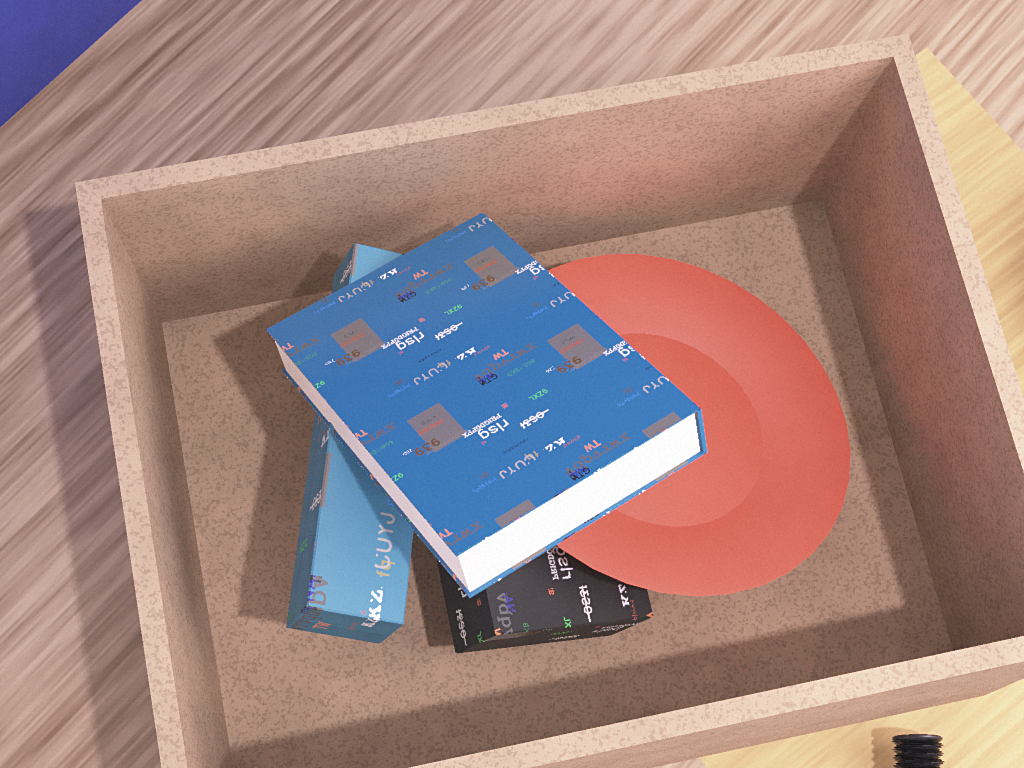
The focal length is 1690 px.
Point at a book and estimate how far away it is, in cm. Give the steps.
Location: (486, 400)
Edges: (375, 482), (587, 307)
Size in pixels = sqrt((587 - 375)^2 + (482 - 307)^2) = 275 px
Physical size: about 12.5 cm
Depth = focal length * physical size / size in pixels = 1690 * 12.5 / 275 = 76.8 cm
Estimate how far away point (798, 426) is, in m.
0.888
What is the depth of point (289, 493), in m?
0.904
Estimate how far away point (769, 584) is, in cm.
89.7
